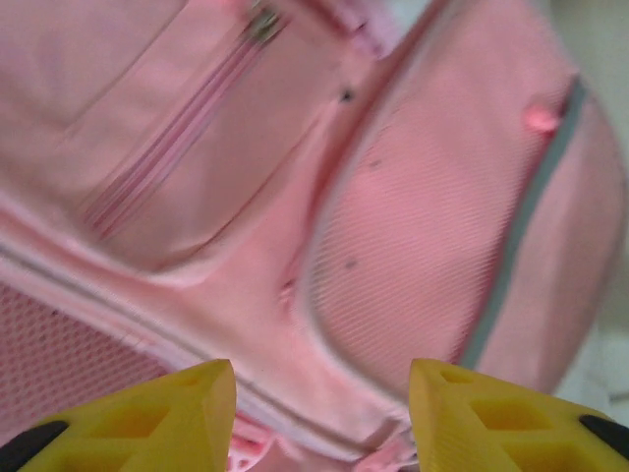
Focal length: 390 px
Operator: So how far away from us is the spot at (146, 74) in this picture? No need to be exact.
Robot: 126 mm.
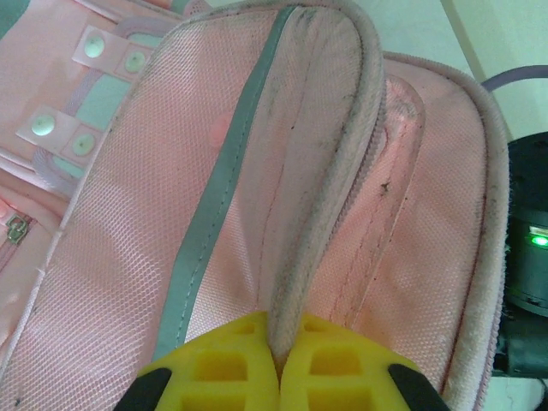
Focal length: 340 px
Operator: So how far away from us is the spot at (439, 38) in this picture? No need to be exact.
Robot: 508 mm.
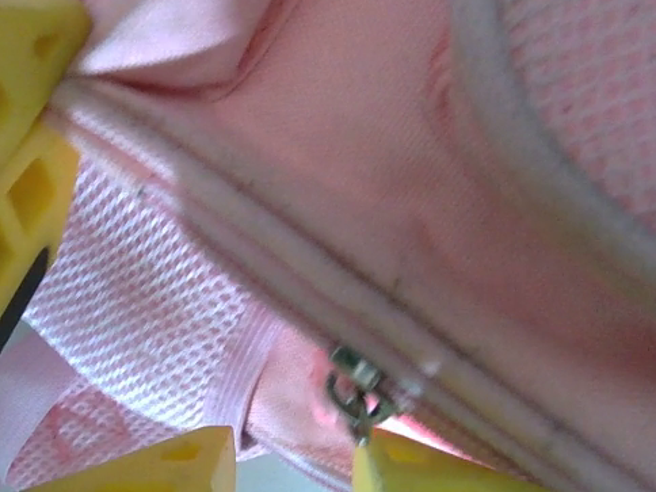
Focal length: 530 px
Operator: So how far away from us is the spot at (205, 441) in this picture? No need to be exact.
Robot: 82 mm.
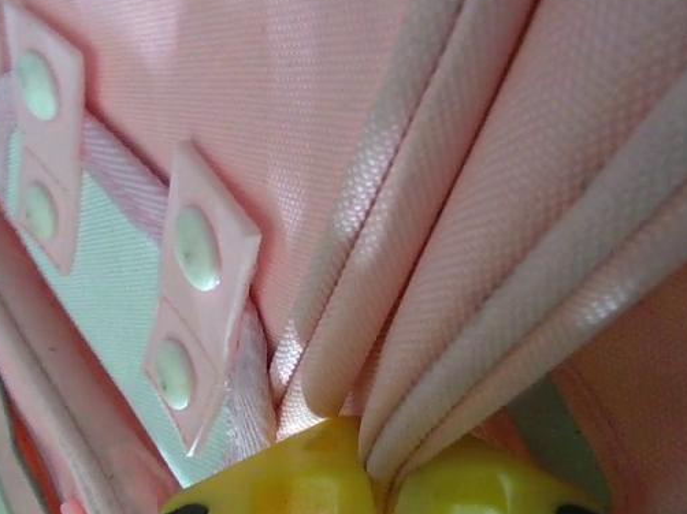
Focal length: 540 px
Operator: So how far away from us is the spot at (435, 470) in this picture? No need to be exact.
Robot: 71 mm.
